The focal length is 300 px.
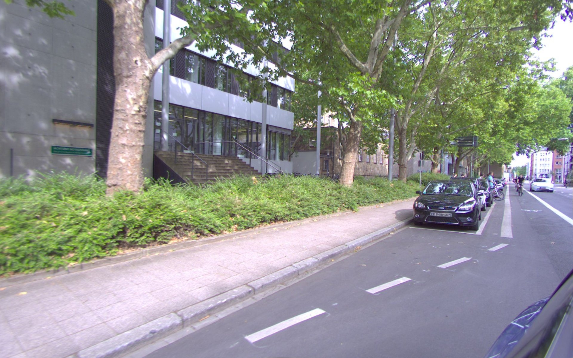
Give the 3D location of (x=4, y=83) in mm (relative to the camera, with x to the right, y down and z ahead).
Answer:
(-8690, -2765, 9248)

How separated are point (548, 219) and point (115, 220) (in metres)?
13.8

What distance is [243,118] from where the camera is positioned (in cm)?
2441

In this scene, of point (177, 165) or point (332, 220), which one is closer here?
point (332, 220)

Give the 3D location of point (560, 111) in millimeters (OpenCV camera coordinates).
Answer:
(30380, -6789, 32433)

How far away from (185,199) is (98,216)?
1.96 m

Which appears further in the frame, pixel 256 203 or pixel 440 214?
pixel 440 214

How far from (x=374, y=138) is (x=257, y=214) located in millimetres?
39427

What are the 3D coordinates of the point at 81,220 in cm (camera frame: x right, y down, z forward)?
(-294, 64, 433)

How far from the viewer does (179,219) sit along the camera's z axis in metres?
5.30

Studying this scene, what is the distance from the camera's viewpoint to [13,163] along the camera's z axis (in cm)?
947

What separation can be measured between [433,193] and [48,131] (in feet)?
42.6

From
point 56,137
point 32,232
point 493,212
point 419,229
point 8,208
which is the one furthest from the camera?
point 493,212

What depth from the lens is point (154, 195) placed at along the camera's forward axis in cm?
535

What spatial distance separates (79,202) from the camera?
4.81m

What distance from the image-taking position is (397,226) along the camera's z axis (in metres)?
8.70

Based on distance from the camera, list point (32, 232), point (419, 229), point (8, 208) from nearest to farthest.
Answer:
point (32, 232), point (8, 208), point (419, 229)

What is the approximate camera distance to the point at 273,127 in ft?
90.2

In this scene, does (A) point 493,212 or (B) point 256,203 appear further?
(A) point 493,212

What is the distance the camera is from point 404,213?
11014 millimetres

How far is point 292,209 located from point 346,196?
3.31m

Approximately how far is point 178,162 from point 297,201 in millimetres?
7627

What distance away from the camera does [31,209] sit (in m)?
4.14
